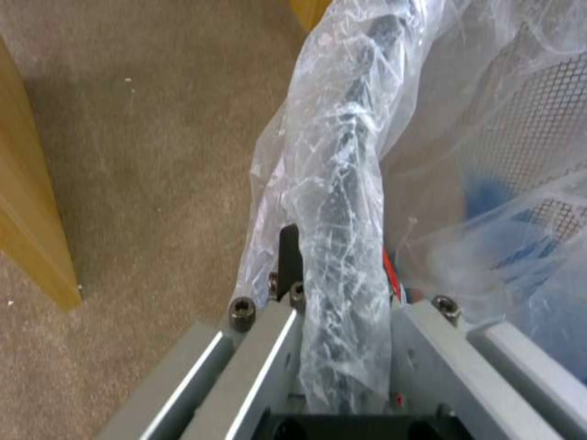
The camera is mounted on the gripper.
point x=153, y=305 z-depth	46.5 cm
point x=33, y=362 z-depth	40.3 cm
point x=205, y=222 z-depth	53.9 cm
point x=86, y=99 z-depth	58.4 cm
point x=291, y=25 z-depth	82.9 cm
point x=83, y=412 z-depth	39.2 cm
